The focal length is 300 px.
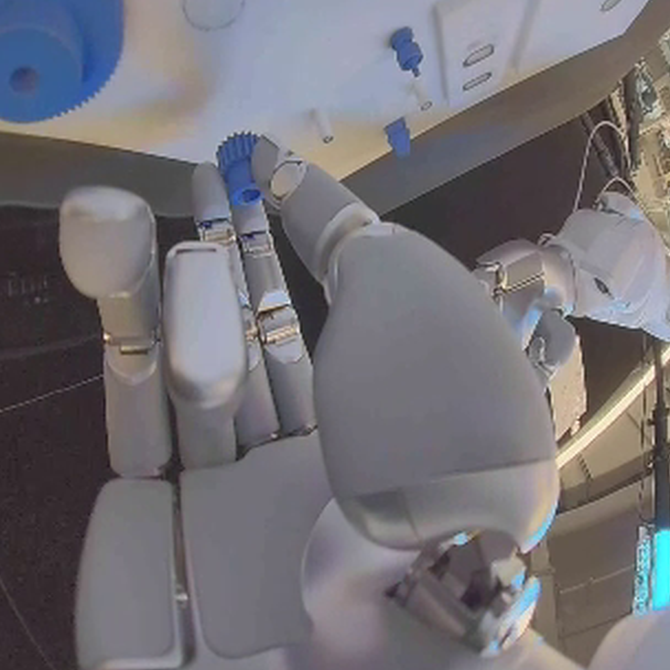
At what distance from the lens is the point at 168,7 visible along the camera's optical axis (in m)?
0.063

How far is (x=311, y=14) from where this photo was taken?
0.092 metres

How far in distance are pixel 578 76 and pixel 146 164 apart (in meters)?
0.464

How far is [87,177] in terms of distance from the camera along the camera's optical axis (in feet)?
0.414

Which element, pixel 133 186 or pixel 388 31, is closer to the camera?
pixel 388 31

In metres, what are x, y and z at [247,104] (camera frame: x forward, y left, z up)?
(0.136, 0.049, 0.099)

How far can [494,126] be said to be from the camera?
0.337 metres

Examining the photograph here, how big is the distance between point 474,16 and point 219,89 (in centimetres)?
14.1

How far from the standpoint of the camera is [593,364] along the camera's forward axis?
1.059m

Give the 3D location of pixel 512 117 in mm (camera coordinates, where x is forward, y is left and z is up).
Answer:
(318, -251, 229)

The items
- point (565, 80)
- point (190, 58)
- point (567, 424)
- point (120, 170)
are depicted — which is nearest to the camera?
point (190, 58)

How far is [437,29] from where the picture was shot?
0.120m

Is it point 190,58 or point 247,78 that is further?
point 247,78

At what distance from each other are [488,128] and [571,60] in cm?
15.0

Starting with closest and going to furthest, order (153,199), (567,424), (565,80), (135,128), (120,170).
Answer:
(135,128)
(120,170)
(153,199)
(565,80)
(567,424)

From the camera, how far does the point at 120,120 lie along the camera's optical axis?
0.101 m

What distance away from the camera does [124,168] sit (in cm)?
13.8

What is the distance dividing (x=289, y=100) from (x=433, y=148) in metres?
0.265

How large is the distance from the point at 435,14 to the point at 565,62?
21.9 centimetres

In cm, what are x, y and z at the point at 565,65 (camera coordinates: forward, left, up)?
(19.5, -24.5, 20.9)

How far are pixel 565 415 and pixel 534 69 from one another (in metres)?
1.255

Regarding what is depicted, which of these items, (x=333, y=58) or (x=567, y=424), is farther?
(x=567, y=424)

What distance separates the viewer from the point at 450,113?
246 millimetres
